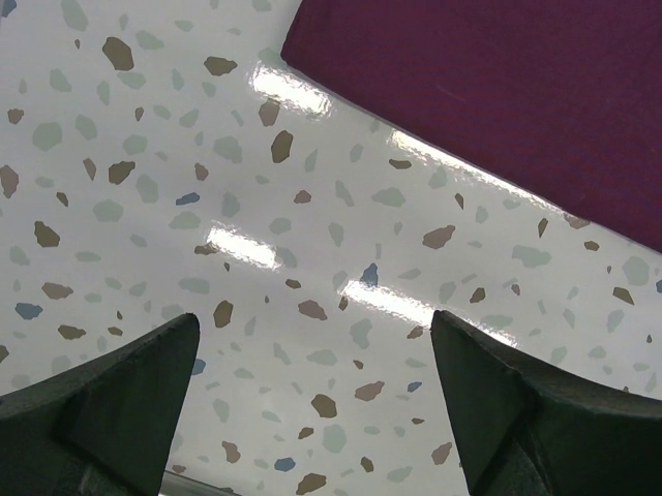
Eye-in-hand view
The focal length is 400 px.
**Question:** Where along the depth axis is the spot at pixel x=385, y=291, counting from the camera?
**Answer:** About 270 millimeters.

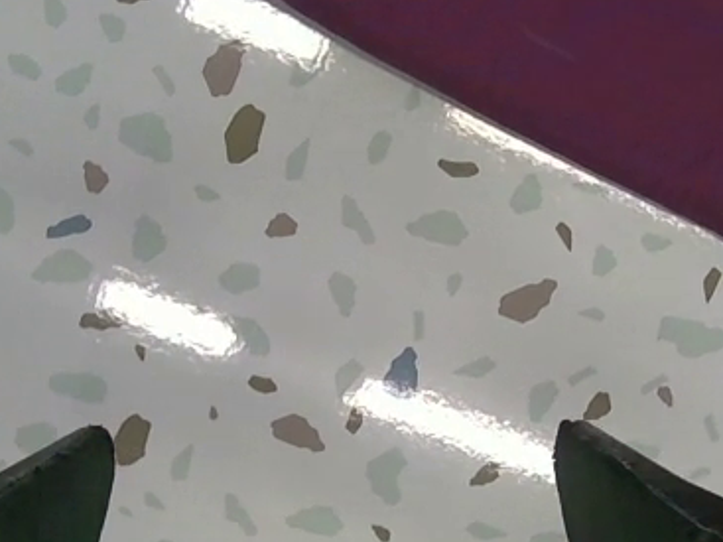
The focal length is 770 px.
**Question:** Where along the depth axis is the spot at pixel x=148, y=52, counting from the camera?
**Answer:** About 264 millimeters.

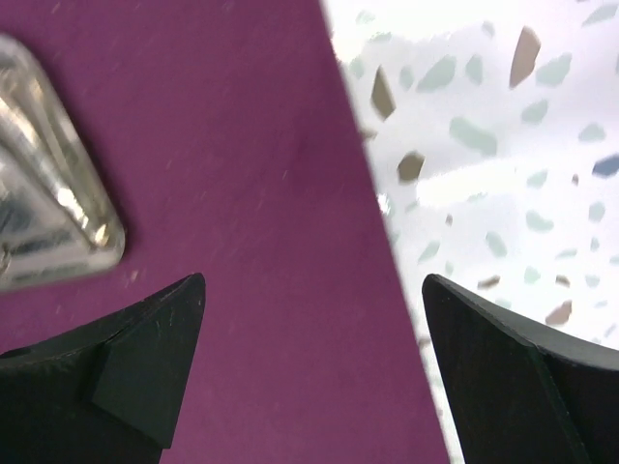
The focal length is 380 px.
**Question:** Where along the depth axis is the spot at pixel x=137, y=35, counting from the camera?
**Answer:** About 215 millimeters.

